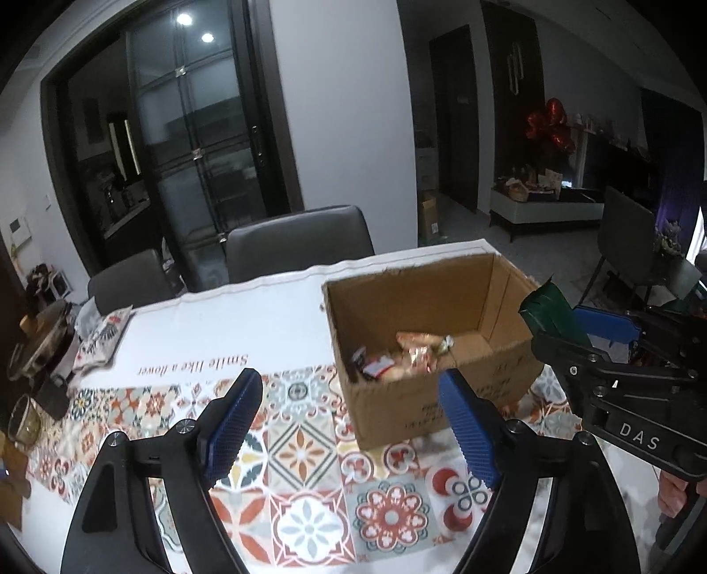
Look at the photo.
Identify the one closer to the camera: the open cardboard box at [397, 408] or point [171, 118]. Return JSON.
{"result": "open cardboard box at [397, 408]"}
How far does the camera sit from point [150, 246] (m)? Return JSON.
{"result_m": 1.995}
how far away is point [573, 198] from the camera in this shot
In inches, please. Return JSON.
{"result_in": 75.2}
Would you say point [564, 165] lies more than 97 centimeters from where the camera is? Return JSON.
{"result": true}
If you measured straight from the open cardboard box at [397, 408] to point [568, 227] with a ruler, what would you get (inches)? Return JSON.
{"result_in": 123.6}
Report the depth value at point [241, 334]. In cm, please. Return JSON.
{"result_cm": 48.7}
